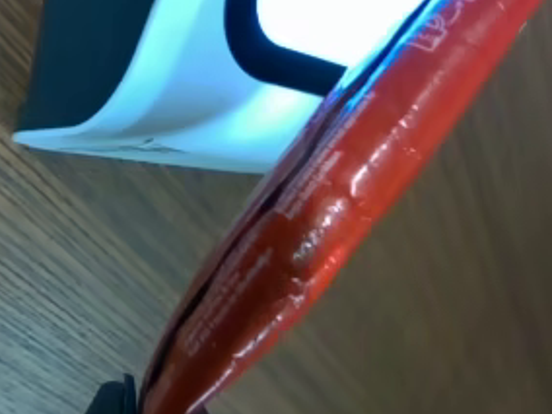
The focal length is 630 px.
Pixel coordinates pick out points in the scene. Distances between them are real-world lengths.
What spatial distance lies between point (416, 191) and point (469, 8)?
19.8 centimetres

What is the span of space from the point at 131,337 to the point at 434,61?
13.4 centimetres

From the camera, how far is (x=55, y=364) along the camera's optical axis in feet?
0.546

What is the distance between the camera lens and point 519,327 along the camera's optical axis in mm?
384

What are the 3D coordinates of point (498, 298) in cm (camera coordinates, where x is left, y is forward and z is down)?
(-11.1, 35.5, 4.7)

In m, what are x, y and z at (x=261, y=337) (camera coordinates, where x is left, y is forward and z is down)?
(0.002, 0.079, 0.016)

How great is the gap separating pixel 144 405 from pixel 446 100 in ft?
0.174

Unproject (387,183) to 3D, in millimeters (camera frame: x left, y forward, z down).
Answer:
(-13, 79, -3)

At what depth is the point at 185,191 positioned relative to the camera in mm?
184

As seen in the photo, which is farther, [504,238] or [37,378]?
[504,238]

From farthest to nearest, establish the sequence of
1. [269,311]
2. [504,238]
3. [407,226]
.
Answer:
[504,238], [407,226], [269,311]

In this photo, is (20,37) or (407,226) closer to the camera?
(20,37)

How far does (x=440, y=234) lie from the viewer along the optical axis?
29.6 cm

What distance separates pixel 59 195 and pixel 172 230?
40mm

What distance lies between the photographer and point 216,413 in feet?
0.720

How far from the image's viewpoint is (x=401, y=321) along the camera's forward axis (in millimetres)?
292

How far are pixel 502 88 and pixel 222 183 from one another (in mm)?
163

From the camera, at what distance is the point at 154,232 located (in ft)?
0.590

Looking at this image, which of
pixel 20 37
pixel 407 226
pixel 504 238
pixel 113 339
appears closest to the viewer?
pixel 20 37

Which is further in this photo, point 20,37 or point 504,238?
point 504,238

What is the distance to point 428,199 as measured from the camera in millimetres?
282

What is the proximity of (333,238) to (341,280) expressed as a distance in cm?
17.7

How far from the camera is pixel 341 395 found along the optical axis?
0.273 m
